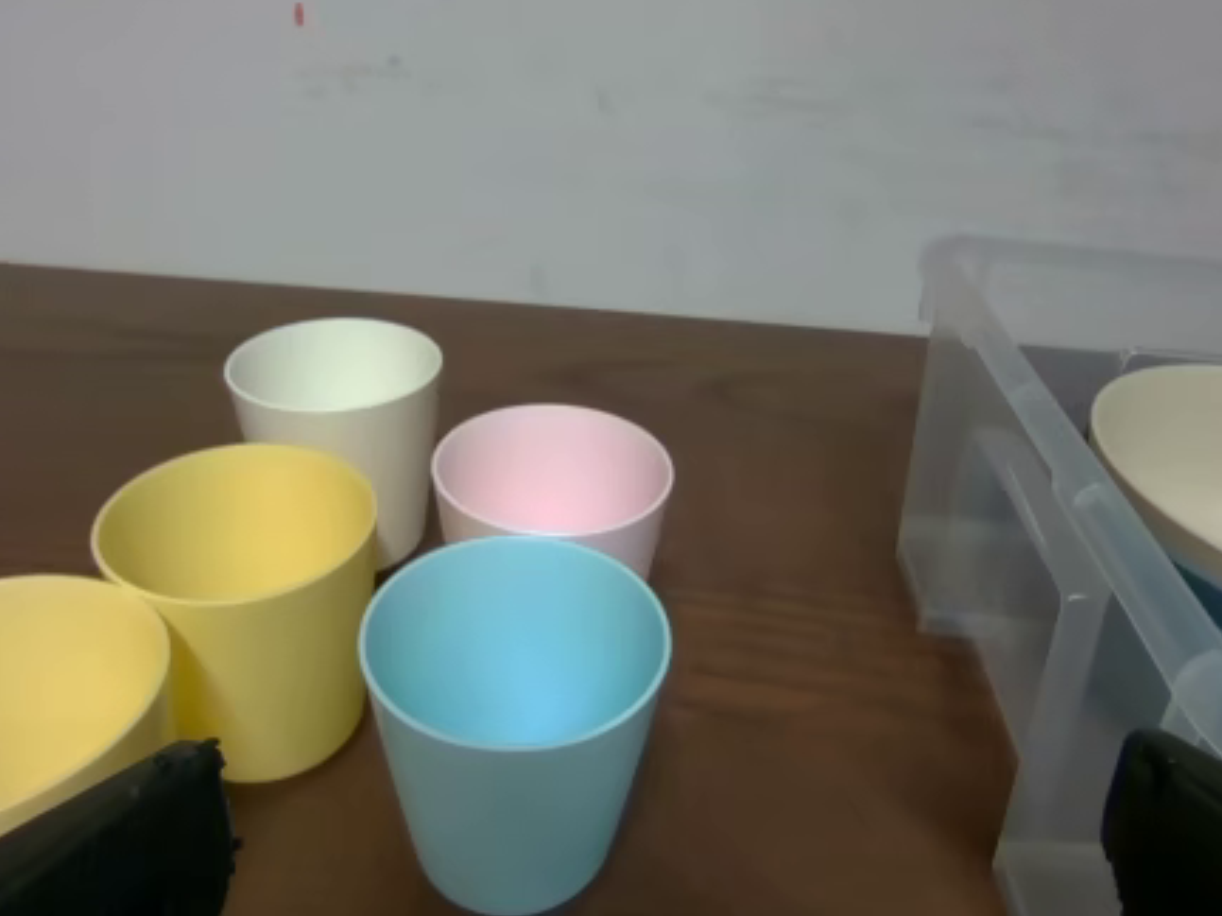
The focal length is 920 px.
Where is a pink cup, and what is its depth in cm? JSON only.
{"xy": [545, 469], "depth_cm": 33.4}
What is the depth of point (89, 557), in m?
0.37
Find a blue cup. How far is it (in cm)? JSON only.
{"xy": [514, 630], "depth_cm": 27.3}
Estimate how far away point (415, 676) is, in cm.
25.2
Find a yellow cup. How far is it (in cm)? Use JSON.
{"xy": [231, 537], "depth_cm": 29.6}
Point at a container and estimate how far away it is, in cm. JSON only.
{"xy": [1092, 302], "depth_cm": 37.1}
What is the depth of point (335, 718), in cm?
28.5
